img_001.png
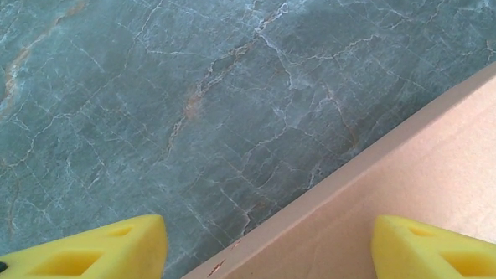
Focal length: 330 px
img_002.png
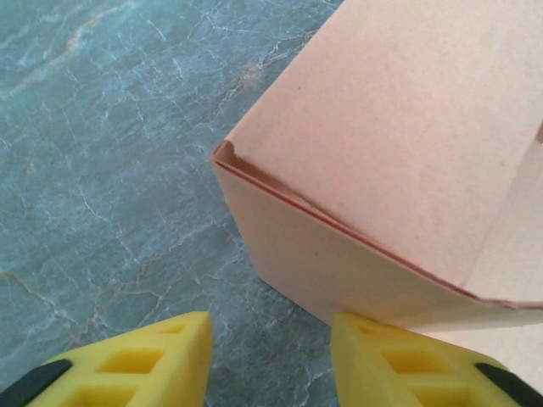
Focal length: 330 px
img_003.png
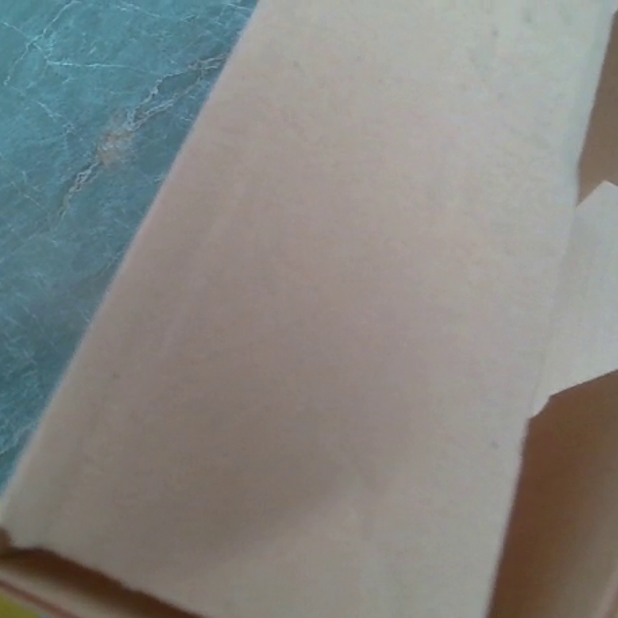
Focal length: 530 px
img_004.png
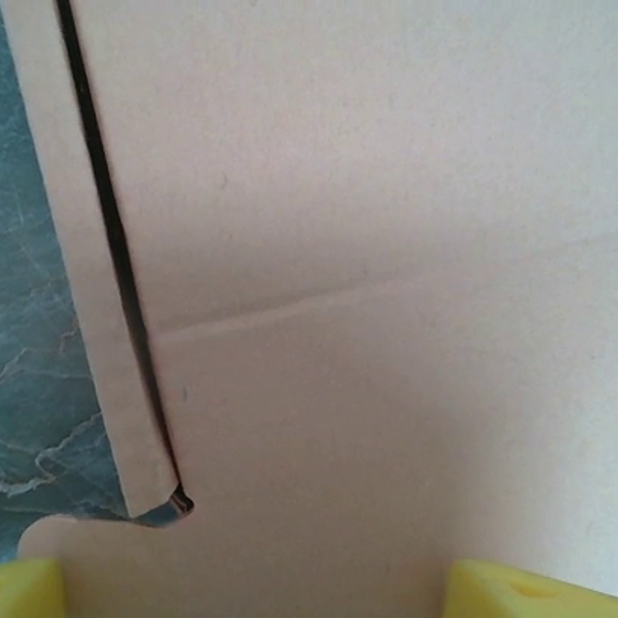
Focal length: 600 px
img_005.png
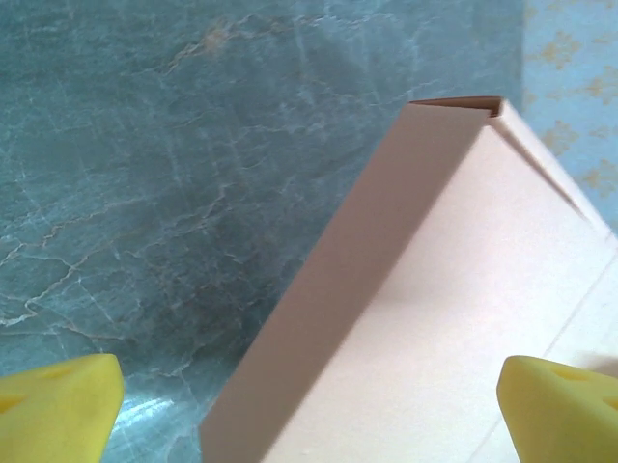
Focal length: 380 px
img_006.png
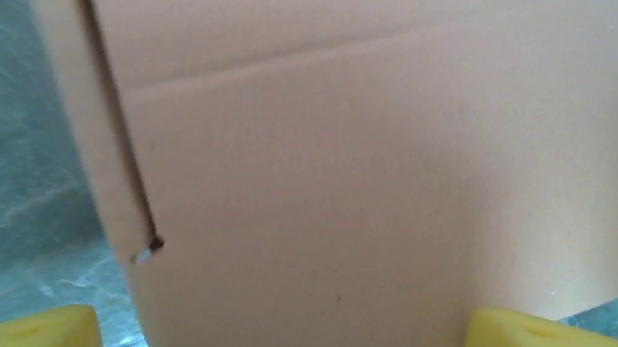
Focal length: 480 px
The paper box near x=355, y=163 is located 37 mm from the end effector's fingertips.
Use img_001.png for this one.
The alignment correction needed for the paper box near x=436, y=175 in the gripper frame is 49 mm right and 13 mm up.
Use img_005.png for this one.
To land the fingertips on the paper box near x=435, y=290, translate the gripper 38 mm right, 6 mm up and 27 mm forward.
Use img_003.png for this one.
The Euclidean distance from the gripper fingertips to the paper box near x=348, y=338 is 56 mm.
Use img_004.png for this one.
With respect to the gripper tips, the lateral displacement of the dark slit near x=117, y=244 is 21 mm left.
